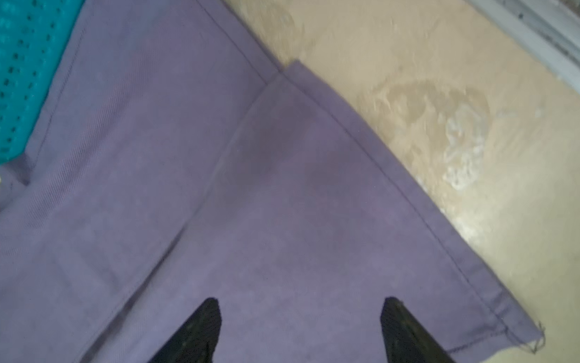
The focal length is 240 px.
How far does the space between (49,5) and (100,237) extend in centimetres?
17.9

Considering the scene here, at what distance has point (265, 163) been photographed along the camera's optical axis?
0.591ft

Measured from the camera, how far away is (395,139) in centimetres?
15.5

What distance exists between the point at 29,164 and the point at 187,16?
0.699 ft

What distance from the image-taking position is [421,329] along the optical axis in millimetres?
75

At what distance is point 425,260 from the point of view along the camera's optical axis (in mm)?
155

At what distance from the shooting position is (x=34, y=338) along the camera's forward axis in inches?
10.29

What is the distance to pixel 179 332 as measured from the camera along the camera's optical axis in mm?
76

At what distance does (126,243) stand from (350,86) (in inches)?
8.92

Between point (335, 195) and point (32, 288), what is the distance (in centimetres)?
32.4

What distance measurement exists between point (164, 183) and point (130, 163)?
37mm

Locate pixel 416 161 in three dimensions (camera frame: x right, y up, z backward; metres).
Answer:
(0.084, 0.012, -0.152)

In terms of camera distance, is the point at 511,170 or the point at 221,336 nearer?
the point at 511,170

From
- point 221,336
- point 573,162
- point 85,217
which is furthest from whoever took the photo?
point 85,217

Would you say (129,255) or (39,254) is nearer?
(129,255)

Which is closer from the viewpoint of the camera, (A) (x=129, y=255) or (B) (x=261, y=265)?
(B) (x=261, y=265)

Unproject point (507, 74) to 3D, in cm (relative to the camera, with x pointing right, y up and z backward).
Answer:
(13.1, 6.0, -13.6)

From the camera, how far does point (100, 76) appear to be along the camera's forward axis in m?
0.215

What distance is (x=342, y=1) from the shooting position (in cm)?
15.8

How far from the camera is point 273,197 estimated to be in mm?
181

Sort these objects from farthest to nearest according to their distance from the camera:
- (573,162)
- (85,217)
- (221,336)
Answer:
(85,217), (221,336), (573,162)

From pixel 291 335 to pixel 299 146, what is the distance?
0.446 feet

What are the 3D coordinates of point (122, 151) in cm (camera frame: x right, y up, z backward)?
(-14.6, 2.4, -21.4)
